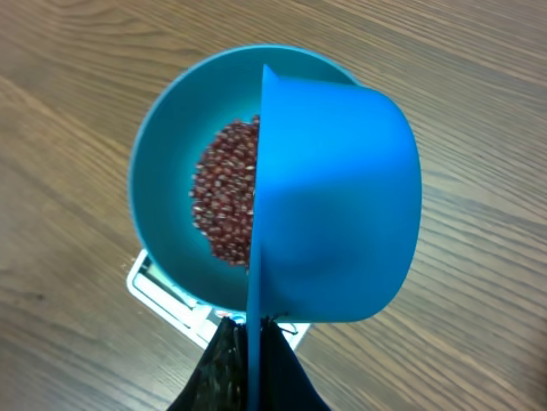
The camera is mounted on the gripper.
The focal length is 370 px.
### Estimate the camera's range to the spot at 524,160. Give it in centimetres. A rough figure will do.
I'd say 30 centimetres.

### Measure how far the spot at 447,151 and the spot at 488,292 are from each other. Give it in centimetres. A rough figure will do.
Approximately 12 centimetres.

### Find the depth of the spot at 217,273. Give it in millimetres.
About 264 millimetres from the camera.

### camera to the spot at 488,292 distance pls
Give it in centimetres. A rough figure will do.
That's 29 centimetres.

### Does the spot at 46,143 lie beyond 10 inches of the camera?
Yes.

